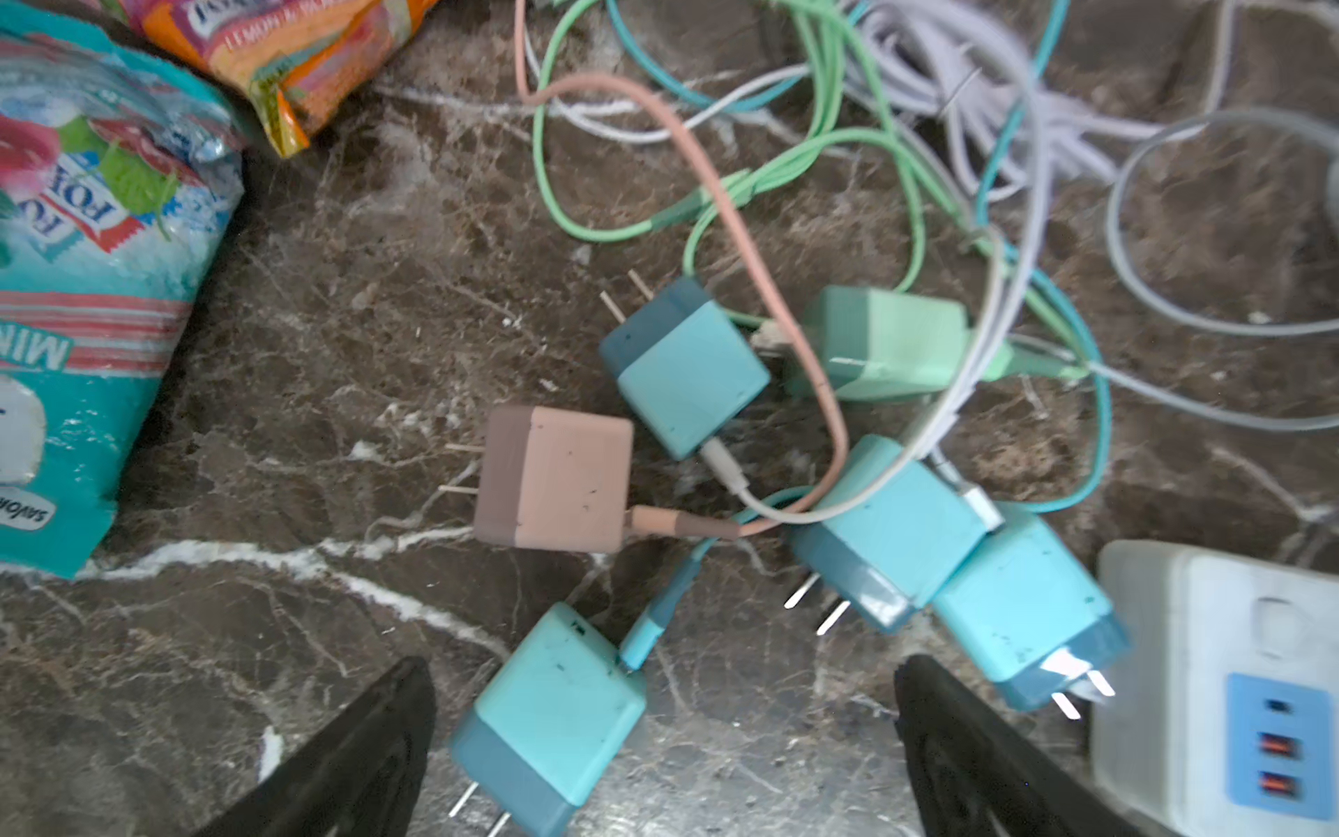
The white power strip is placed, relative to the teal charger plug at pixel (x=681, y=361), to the right in this shot.
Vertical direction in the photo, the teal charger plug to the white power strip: down.
